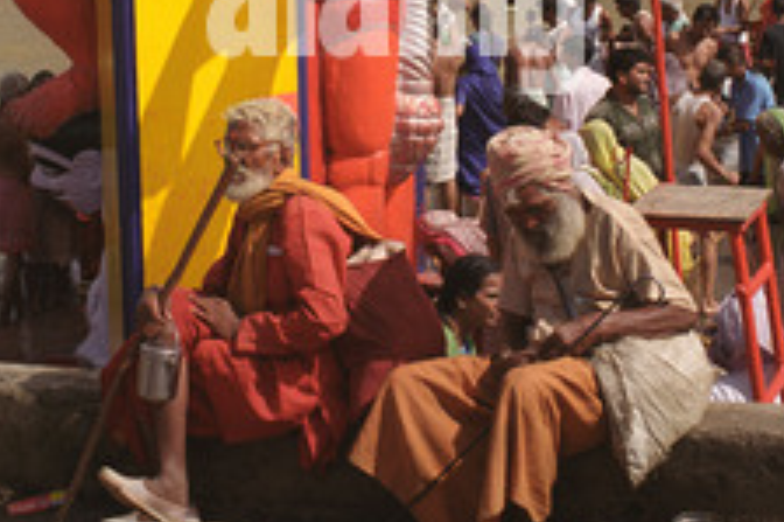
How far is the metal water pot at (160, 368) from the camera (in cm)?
441.4
